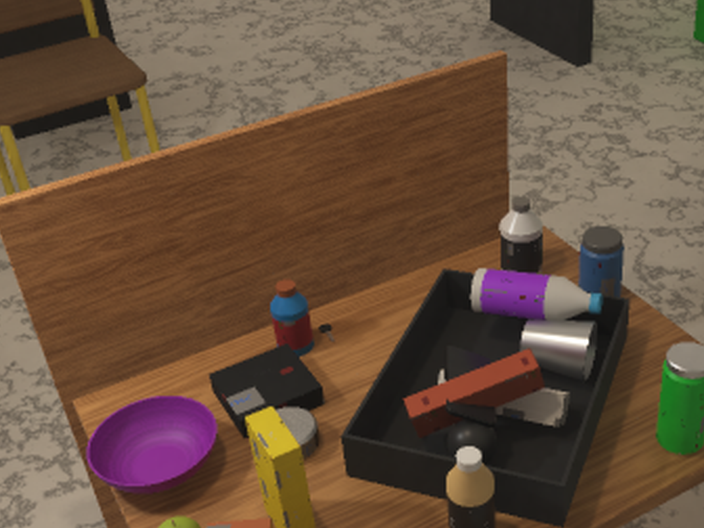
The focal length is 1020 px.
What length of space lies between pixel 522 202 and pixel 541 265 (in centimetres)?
12.5

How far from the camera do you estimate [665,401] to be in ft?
4.271

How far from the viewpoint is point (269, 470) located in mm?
1219

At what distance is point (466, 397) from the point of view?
1335 mm

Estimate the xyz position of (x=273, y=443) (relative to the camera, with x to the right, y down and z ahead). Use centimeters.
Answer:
(-9.1, 21.2, 120.2)

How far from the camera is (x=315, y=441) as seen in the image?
4.627 ft

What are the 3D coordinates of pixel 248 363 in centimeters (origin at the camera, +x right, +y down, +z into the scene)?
(-15.4, 15.1, 153.9)

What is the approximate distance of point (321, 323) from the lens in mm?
1661

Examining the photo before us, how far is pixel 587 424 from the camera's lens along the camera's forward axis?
131.1 cm

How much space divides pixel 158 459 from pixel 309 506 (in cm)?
28.7

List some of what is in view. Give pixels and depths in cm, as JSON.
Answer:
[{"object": "box", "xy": [267, 386], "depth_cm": 149.0}, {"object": "ball", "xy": [472, 436], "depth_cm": 131.9}, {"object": "jar", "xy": [686, 397], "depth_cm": 127.2}]

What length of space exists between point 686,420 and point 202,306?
832 millimetres

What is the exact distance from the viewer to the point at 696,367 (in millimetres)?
1254

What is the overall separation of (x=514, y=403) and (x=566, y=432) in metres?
0.084

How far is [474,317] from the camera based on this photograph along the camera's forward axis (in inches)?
64.10
